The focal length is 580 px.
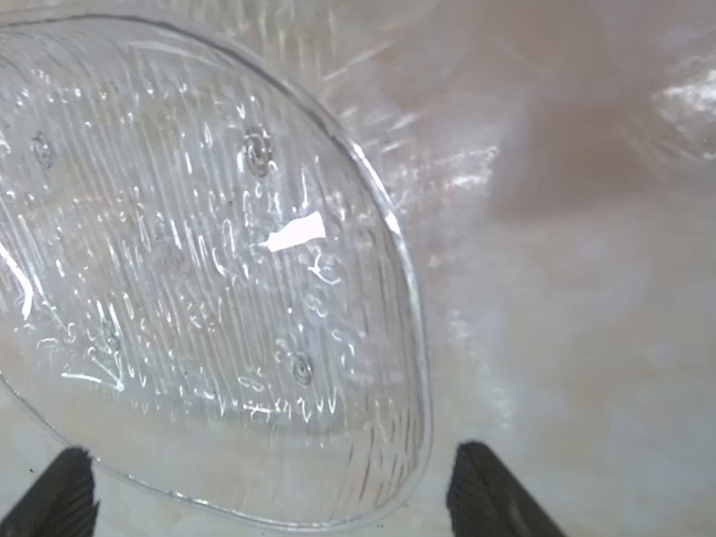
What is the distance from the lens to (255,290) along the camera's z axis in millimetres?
157

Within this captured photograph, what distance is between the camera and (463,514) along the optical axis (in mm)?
101

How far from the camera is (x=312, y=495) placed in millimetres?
205

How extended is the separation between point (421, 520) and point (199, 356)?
0.263 feet

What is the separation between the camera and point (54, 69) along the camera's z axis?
130 mm

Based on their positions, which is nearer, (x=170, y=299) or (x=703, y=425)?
(x=703, y=425)

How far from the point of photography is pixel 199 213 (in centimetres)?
14.6

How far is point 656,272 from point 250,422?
123 millimetres

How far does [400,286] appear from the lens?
0.142 m

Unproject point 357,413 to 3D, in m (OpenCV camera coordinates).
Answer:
(-0.002, 0.036, 0.174)

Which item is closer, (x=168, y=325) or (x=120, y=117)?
(x=120, y=117)

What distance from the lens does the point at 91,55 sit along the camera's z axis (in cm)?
12.5

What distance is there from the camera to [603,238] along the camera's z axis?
0.398 ft

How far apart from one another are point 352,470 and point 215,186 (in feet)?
0.314

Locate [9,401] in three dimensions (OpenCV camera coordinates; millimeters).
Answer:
(-144, 51, 235)

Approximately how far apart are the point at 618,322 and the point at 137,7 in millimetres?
119

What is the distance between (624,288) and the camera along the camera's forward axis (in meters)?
0.127

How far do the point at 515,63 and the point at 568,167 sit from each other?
0.85 inches

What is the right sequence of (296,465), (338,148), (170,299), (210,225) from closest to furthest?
(338,148) < (210,225) < (170,299) < (296,465)

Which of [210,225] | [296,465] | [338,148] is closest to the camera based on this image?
[338,148]

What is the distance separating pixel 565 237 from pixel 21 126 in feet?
0.452

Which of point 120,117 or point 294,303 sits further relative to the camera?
point 294,303

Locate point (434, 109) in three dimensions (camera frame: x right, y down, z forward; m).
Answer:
(0.015, -0.030, 0.113)
